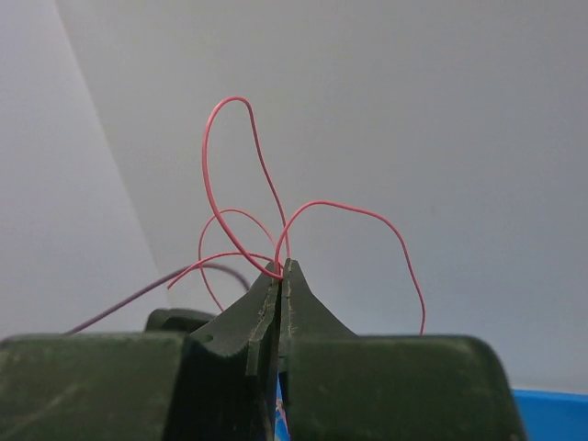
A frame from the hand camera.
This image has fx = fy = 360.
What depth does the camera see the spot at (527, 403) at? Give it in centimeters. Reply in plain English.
The spot at (527, 403) is at a depth of 45.4 cm.

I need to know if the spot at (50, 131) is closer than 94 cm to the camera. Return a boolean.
True

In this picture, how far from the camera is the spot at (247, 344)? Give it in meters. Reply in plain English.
The depth of the spot at (247, 344) is 0.068 m.

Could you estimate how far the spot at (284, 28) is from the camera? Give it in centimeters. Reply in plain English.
The range from the camera to the spot at (284, 28) is 56.1 cm.

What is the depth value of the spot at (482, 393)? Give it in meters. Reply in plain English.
Along the camera's viewing axis, the spot at (482, 393) is 0.030 m out.

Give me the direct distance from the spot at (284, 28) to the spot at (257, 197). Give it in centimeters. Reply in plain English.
The distance of the spot at (284, 28) from the spot at (257, 197) is about 29.2 cm.

